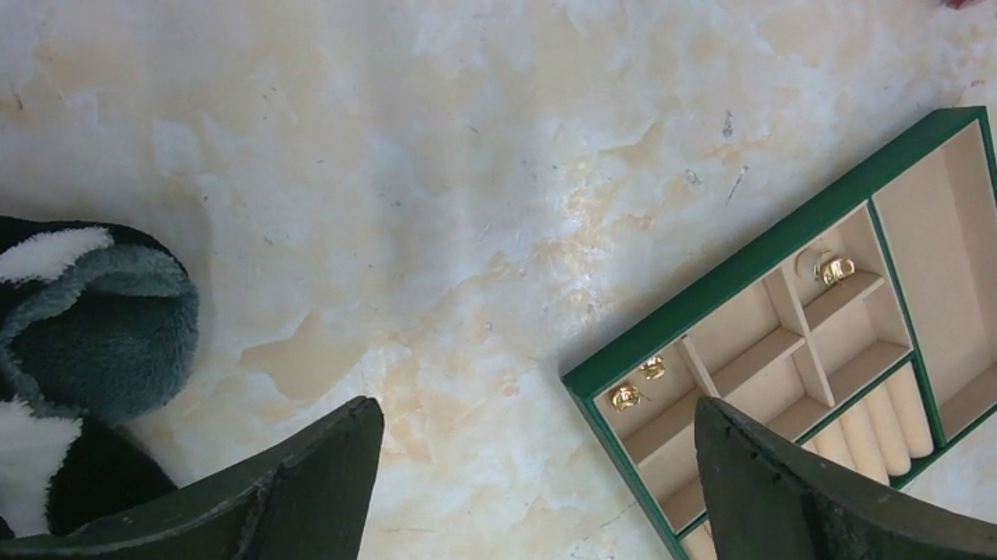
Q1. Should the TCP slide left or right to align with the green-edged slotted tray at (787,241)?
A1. right

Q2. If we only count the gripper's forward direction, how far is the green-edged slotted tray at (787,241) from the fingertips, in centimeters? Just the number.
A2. 11.0

